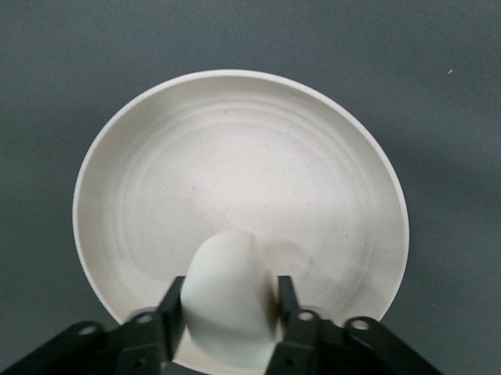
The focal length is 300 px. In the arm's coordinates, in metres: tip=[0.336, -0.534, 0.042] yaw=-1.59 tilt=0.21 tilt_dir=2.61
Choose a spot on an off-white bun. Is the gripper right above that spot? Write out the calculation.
Off-white bun: pixel (228, 294)
Going straight down, the gripper lands at: (233, 305)
Offset right in the image ≈ 0.002 m
Offset up in the image ≈ 0.022 m
Image right, in the arm's axes = (cos(yaw), sin(yaw)) = (cos(-1.59), sin(-1.59)) = (-0.019, -1.000)
Image up, in the arm's axes = (-sin(yaw), cos(yaw)) = (1.000, -0.019)
Move = offset right × image right + offset up × image up = 0.002 × (-0.019, -1.000) + 0.022 × (1.000, -0.019) = (0.022, -0.002) m
New position = tip + move = (0.336, -0.534) + (0.022, -0.002) = (0.358, -0.536) m
Distance to move = √(0.022² + (-0.002)²) = 0.022 m
Lined up (within 0.02 m)? 0.022 ≥ 0.02, so no
